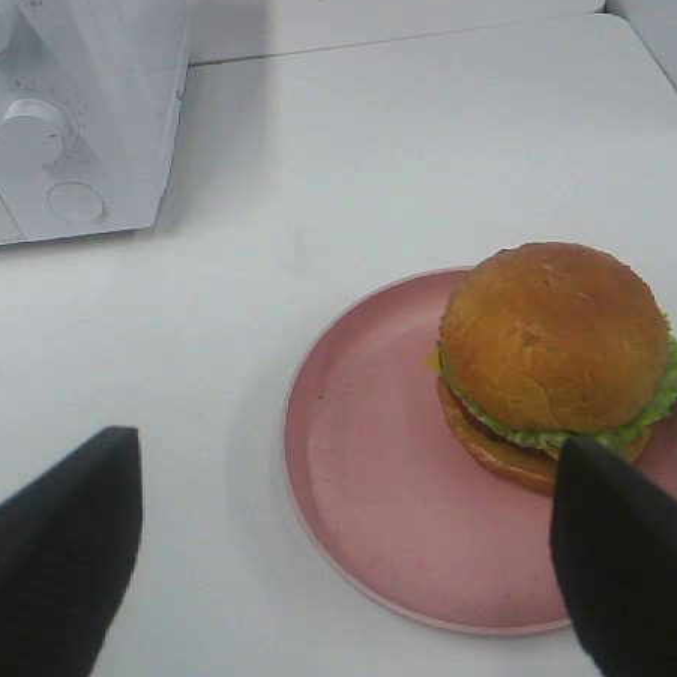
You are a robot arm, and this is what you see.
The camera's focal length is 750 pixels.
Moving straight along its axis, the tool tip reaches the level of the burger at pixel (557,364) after 18.5 cm.
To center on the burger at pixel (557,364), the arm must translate right.
